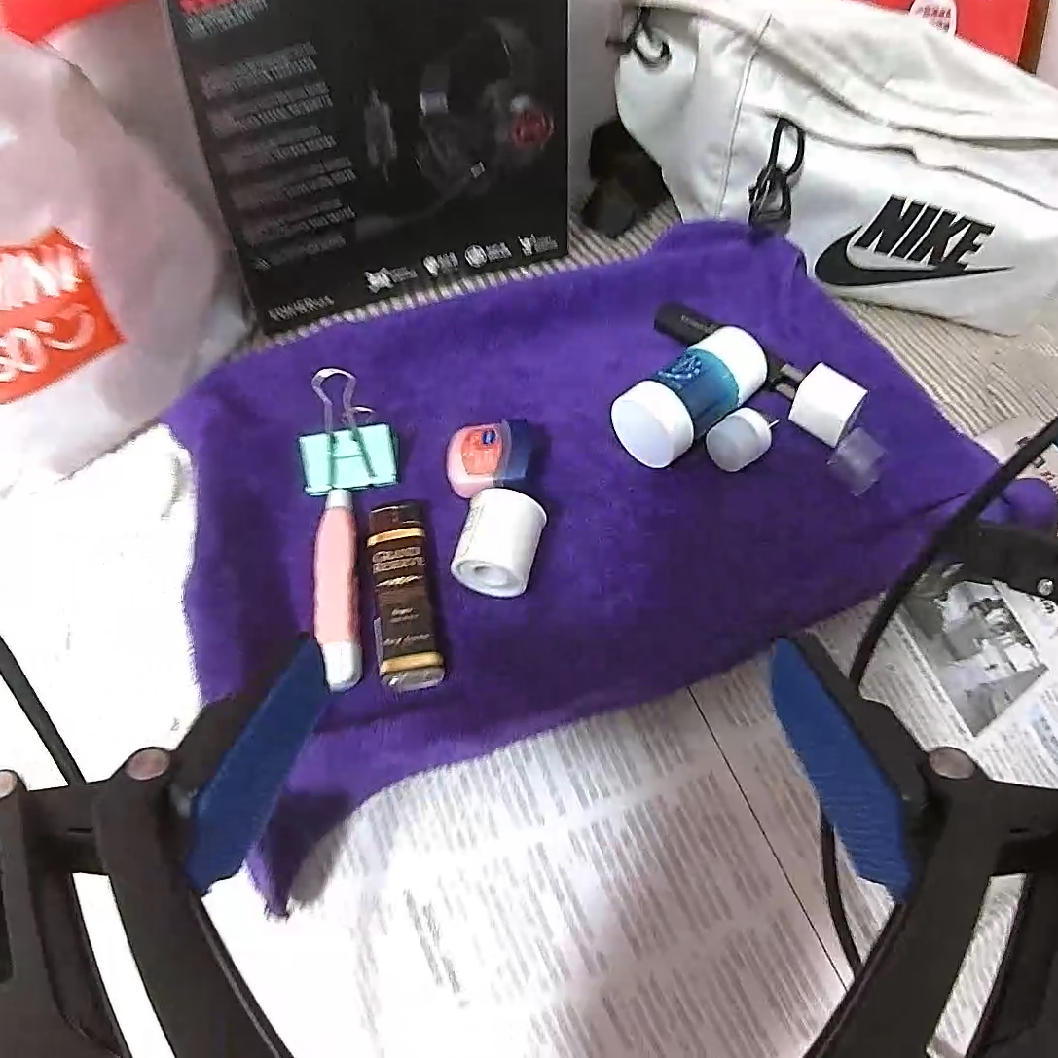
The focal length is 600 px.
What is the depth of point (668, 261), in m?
0.320
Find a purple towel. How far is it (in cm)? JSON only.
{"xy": [664, 578], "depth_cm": 23.0}
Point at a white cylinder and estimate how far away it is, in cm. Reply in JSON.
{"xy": [501, 529], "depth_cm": 21.6}
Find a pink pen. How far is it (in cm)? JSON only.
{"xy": [334, 538], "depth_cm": 23.2}
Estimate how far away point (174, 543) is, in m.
0.251
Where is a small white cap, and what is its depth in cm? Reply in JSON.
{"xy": [740, 437], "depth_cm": 24.9}
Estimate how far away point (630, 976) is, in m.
0.139
